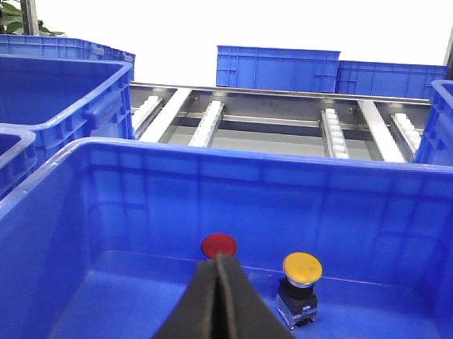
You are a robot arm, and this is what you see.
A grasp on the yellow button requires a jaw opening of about 3.7 centimetres.
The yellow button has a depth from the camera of 38.1 centimetres.
